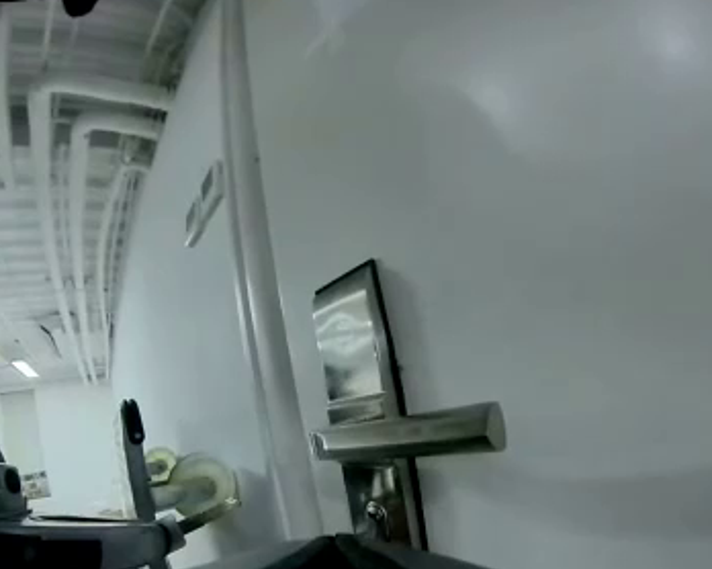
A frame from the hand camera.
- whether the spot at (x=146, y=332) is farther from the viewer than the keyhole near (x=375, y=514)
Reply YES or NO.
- YES
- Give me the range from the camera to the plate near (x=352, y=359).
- 0.234 m
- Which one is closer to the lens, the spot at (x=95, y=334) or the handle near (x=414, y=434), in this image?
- The handle near (x=414, y=434)
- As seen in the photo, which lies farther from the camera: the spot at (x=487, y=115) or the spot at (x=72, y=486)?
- The spot at (x=72, y=486)
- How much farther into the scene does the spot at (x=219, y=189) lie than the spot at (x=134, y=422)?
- 0.190 m
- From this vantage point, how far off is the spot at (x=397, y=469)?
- 0.190 m
